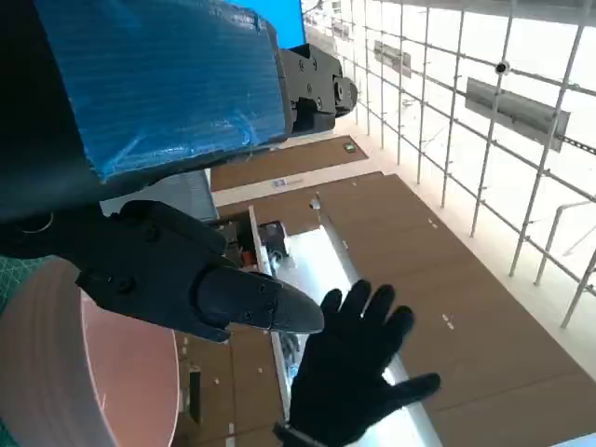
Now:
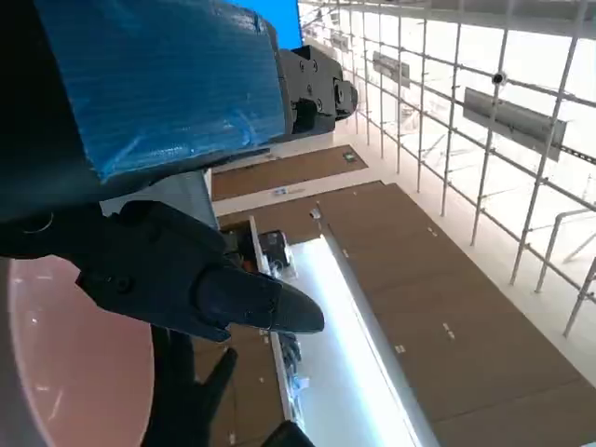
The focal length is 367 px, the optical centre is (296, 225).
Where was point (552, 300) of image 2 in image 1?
[551, 292]
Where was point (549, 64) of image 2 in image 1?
[554, 54]
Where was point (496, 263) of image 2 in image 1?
[496, 254]
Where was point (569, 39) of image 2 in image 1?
[575, 28]
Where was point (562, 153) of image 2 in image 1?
[564, 144]
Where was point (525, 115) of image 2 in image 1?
[528, 106]
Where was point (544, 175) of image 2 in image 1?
[546, 167]
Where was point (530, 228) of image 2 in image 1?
[530, 220]
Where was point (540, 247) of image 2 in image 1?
[540, 239]
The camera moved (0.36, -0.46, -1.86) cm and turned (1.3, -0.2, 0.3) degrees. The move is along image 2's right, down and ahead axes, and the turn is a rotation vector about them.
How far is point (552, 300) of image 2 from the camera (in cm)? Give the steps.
In image 1: (551, 292)
Lens distortion: small
Corrected for the turn = (551, 292) rotated by (-1.3, 0.2, -0.3) degrees = (554, 299)
Disparity in x = 554 - 552 = 2 px, too small to triangulate
Depth by eye: about 265.6 cm
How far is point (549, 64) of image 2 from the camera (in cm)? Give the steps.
In image 1: (554, 54)
Lens distortion: small
Corrected for the turn = (554, 54) rotated by (-1.3, 0.2, -0.3) degrees = (552, 62)
Disparity in x = 552 - 549 = 3 px, too small to triangulate
Depth by eye: about 255.7 cm
